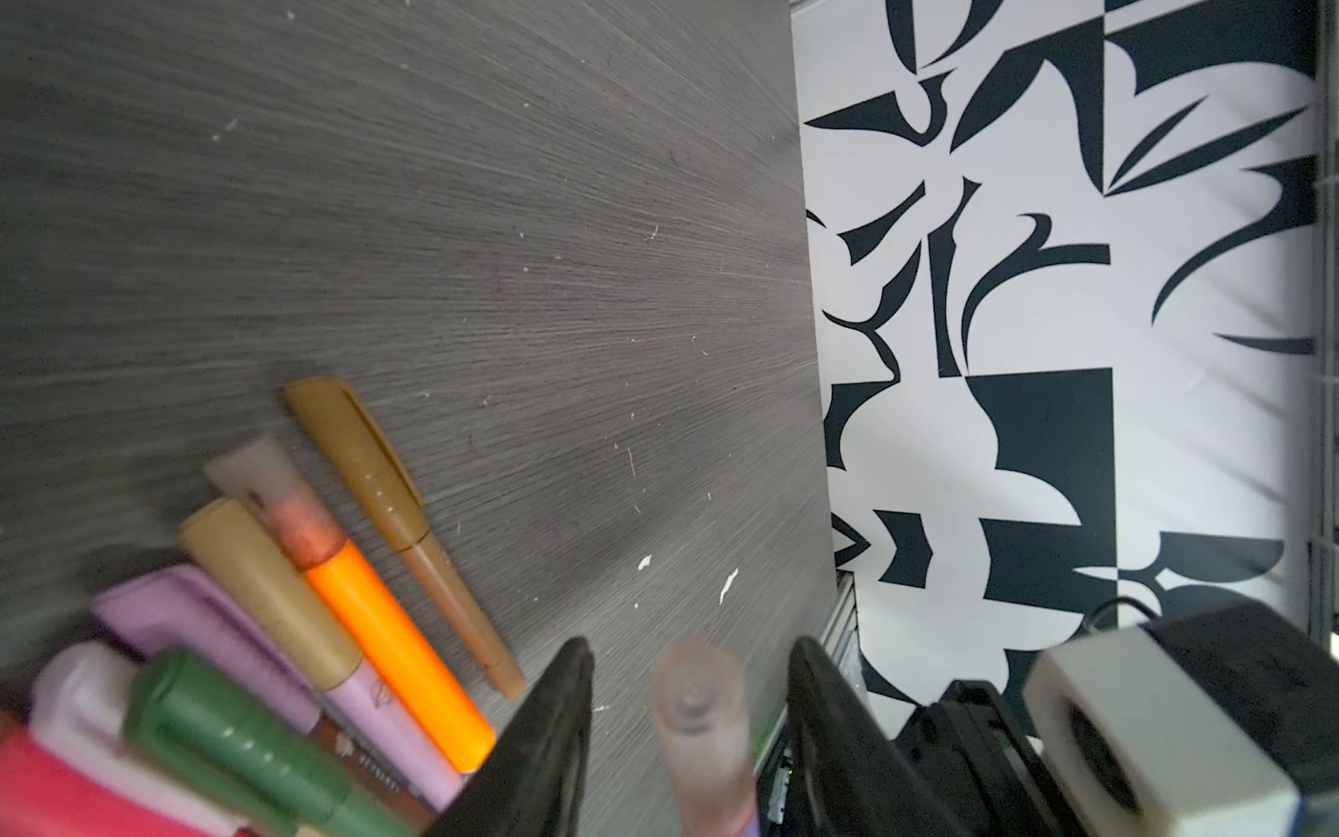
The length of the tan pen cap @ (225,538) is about 6 cm.
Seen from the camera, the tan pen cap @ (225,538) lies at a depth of 12 cm.
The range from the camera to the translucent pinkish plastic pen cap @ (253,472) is 12 cm.
